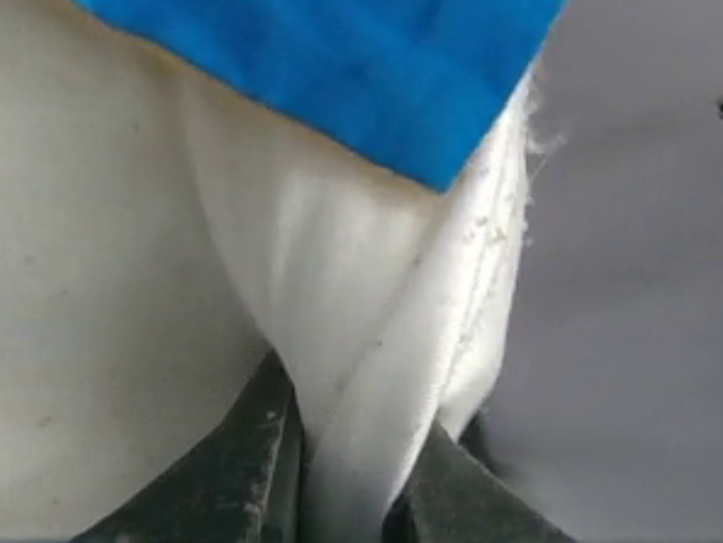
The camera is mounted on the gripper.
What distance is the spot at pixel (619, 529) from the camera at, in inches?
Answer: 33.9 in, roughly.
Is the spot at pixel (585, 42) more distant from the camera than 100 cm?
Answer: no
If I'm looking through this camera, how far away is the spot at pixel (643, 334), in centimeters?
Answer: The camera is 79.9 cm from the spot at pixel (643, 334).
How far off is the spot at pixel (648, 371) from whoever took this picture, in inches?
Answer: About 31.7 in.
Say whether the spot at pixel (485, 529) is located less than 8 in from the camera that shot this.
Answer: yes
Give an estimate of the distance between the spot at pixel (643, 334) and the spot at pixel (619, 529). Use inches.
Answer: Roughly 7.5 in in a straight line.
